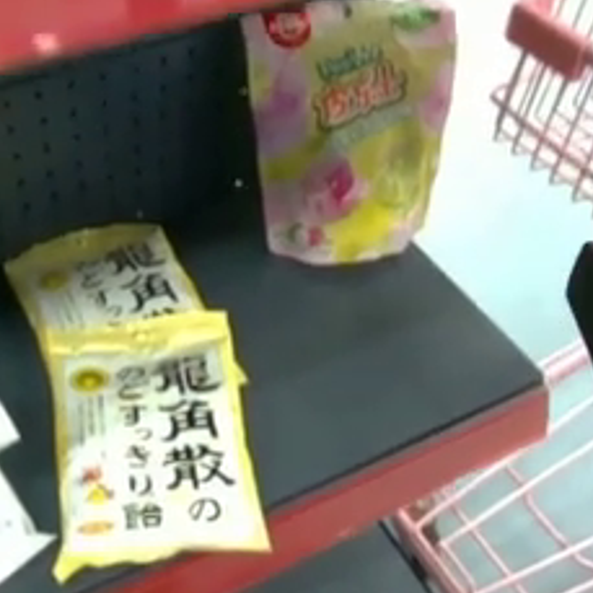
Query: width of the yellow candy packet located at (161,498)?
Result: About 12.2 cm.
Query: how far away is the yellow candy packet located at (161,498) from the camera in this shot
Result: About 53.0 cm.
